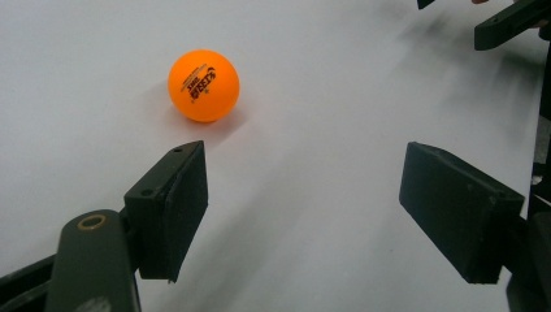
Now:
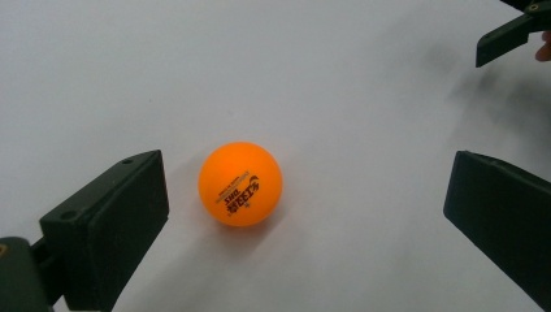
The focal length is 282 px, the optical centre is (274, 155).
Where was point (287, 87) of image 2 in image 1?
[250, 29]
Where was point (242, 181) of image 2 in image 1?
[201, 70]
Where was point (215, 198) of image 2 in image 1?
[179, 87]
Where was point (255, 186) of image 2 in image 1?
[212, 75]
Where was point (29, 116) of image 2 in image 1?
[19, 48]
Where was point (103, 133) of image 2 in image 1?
[86, 61]
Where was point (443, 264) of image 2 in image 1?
[384, 157]
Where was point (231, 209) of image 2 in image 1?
[194, 96]
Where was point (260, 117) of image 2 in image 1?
[225, 51]
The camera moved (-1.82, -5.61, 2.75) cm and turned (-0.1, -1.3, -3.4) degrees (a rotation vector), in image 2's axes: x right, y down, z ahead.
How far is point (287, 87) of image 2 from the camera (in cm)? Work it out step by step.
Match in image 1: (250, 29)
Lens distortion: small
Corrected for the turn = (250, 29) rotated by (0.1, 1.3, 3.4) degrees = (264, 28)
Shift in y = 28 − 87 = -59 px
Pixels from centre = 28 − 155 = -127 px
Depth = (focal length × move down − pixels from centre × move ahead) ÷ shift = (282 × (-5.61) − (-127) × 2.75) ÷ (-59) = (-1582.02 − (-349.25)) ÷ (-59) = -1232.77 ÷ (-59) = 20.9 cm
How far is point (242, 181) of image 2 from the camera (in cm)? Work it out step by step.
Match in image 1: (201, 70)
Lens distortion: small
Corrected for the turn = (201, 70) rotated by (0.1, 1.3, 3.4) degrees = (213, 66)
Shift in y = 66 − 181 = -115 px
Pixels from centre = 66 − 155 = -89 px
Depth = (focal length × move down − pixels from centre × move ahead) ÷ shift = (282 × (-5.61) − (-89) × 2.75) ÷ (-115) = (-1582.02 − (-244.75)) ÷ (-115) = -1337.27 ÷ (-115) = 11.6 cm
